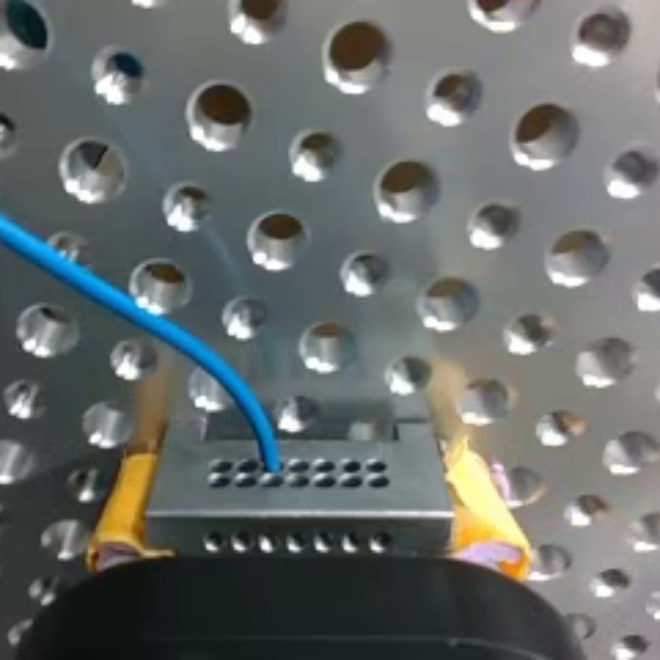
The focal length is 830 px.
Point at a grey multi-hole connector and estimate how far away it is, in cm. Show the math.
Pixel: (356, 499)
Opposite edges: (152, 489), (446, 489)
Size in pixels = 446 - 152 = 294 px
True size ≈ 4.1 cm
Distance from the camera = focal length · true size / size in pixels = 830 · 4.1 / 294 = 11.6 cm
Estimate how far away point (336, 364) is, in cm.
13.6
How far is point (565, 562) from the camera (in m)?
0.16
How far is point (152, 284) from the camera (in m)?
0.13
